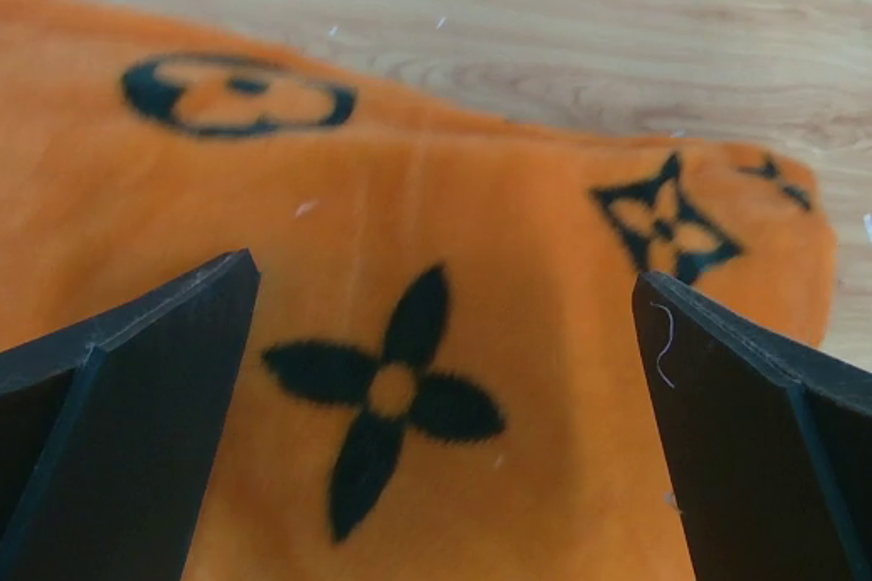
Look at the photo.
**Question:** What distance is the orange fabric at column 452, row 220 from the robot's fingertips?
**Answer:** 1 inch

